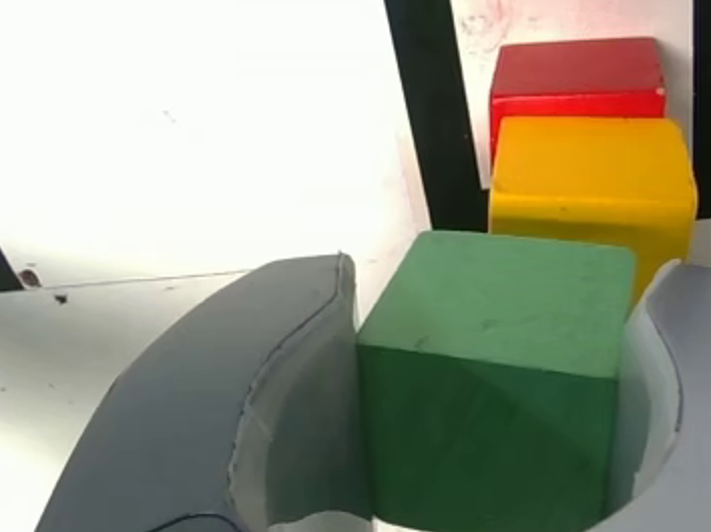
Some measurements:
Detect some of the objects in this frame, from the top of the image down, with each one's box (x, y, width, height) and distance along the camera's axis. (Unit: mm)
- red cube: [490, 38, 177, 121], 186 mm
- yellow cube: [490, 116, 207, 185], 155 mm

